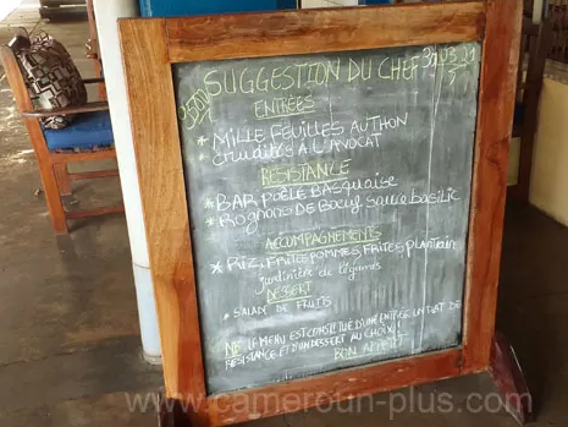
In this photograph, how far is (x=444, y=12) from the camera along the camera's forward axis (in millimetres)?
1679

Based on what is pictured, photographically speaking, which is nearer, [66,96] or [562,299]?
[562,299]

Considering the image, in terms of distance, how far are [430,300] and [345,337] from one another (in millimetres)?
283

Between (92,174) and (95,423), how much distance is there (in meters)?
2.00

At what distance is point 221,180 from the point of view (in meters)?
1.73

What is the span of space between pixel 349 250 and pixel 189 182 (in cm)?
49

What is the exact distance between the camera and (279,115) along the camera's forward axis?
170 centimetres

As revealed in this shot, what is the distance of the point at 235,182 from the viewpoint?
5.70 feet

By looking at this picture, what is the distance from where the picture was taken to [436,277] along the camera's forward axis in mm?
1974

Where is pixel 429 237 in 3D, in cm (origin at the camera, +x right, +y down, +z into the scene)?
(42, 7, 192)

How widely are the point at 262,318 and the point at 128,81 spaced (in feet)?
2.46

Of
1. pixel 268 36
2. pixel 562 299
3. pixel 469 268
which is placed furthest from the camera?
pixel 562 299

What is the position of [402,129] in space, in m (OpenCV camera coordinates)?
(0.32, -0.23, 1.78)

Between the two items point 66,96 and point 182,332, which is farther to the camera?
point 66,96

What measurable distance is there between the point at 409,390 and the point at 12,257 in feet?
7.17

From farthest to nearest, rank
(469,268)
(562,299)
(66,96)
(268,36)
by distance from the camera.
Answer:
(66,96) → (562,299) → (469,268) → (268,36)

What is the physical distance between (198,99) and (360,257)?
25.3 inches

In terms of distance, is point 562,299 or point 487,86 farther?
point 562,299

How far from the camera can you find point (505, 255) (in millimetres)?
3148

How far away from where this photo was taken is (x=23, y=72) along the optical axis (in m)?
3.34

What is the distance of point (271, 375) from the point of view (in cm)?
197

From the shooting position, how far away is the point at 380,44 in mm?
1669

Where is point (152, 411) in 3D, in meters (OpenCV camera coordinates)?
(-0.44, 0.66, 2.24)
